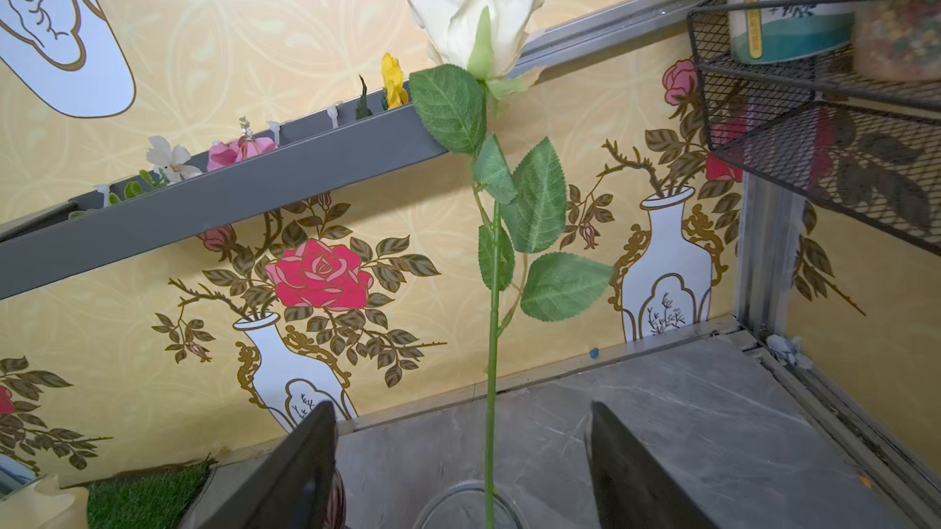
(1) Sideways direction to move the gripper away from the small yellow tulip at x=390, y=59?
Solution: Right
(2) With the thin green stem at x=497, y=219 fixed, is moving the gripper to the right what it would take to align them? True or false?
Solution: True
(3) With respect to the picture, does the small yellow tulip at x=390, y=59 head down or up to reach the thin green stem at x=497, y=219?
Solution: Down
